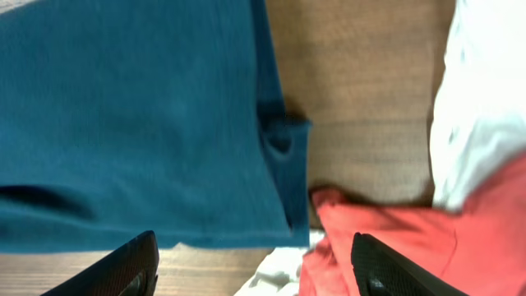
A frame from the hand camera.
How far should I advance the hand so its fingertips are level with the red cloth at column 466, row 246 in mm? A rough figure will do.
57
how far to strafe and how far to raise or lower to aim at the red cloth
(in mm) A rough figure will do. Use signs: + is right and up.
132, -57
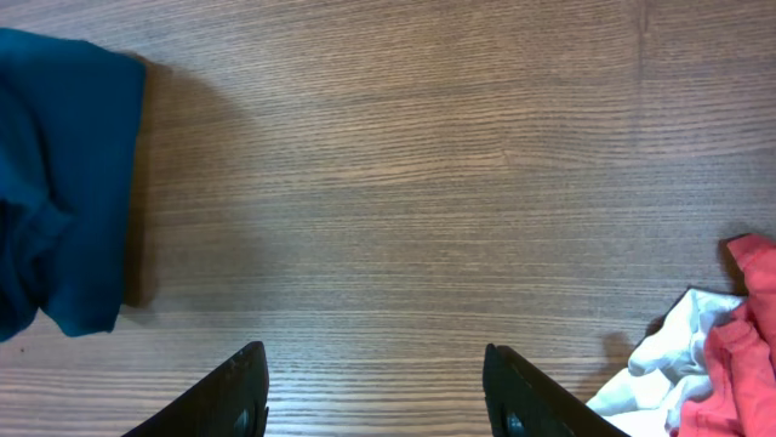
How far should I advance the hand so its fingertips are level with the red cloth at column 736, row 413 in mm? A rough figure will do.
86
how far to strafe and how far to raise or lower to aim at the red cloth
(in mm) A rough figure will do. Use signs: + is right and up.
200, -122
